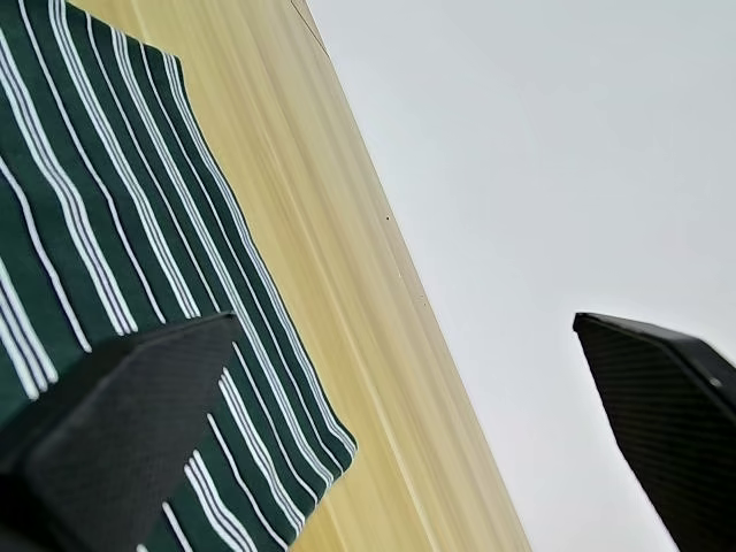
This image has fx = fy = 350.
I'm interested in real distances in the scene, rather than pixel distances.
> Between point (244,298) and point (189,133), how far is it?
130 mm
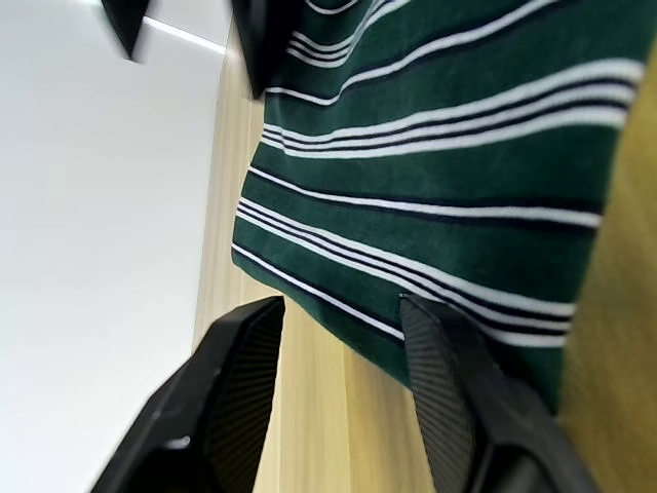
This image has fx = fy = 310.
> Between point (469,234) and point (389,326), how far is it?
40 mm
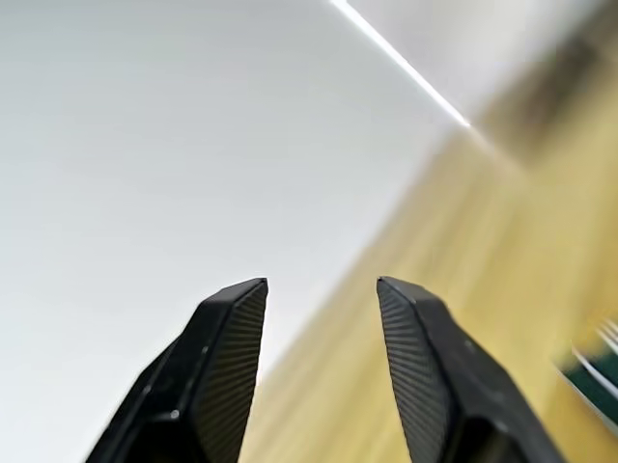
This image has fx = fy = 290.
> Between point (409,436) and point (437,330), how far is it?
28 mm
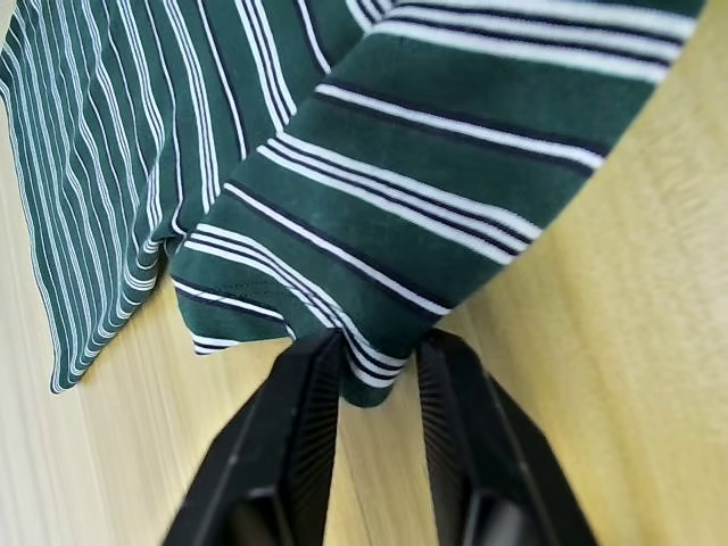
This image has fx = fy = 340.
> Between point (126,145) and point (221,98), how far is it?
95 mm
